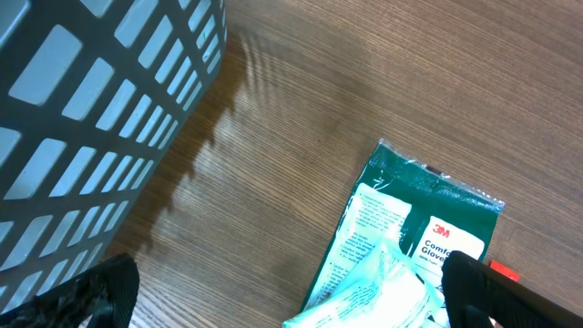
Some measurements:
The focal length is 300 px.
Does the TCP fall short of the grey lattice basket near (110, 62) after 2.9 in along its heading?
no
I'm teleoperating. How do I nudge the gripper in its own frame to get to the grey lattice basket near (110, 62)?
2.9 in to the left, 2.2 in up, 2.2 in forward
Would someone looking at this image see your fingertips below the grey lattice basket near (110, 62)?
yes
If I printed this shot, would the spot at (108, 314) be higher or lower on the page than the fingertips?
lower
